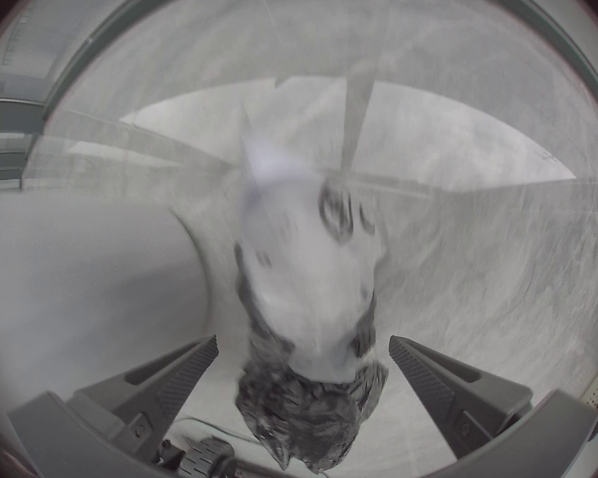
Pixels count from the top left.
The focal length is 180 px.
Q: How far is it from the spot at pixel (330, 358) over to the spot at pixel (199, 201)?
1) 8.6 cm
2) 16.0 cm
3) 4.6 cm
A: 2) 16.0 cm
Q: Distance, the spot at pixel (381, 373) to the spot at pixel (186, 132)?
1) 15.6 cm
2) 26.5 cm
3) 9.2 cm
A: 2) 26.5 cm
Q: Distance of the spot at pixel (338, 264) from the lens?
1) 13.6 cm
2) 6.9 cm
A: 2) 6.9 cm
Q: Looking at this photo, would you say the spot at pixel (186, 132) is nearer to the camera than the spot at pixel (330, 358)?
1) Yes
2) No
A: 2) No
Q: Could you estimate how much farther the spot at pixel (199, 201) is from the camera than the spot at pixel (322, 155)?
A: 2.4 cm
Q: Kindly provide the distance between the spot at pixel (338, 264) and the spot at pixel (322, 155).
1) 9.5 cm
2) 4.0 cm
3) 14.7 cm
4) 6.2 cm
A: 1) 9.5 cm
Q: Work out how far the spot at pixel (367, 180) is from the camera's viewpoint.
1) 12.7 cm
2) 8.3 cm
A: 1) 12.7 cm
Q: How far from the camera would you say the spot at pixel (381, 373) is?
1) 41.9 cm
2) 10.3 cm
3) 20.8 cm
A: 2) 10.3 cm
